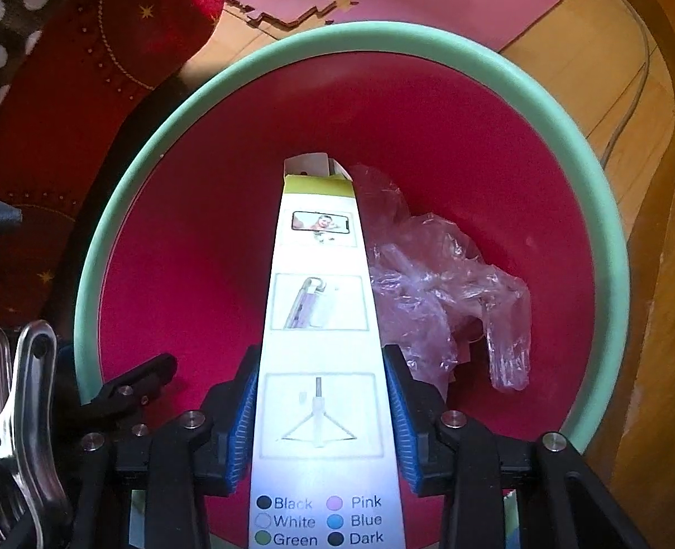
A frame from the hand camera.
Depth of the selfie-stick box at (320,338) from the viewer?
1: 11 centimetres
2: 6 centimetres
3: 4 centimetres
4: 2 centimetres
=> 1
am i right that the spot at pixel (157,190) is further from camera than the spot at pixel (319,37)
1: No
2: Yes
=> 2
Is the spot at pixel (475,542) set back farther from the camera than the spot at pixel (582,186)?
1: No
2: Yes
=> 1
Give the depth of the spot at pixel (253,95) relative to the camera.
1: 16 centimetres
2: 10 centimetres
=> 1
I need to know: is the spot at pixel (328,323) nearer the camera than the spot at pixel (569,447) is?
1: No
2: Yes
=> 1
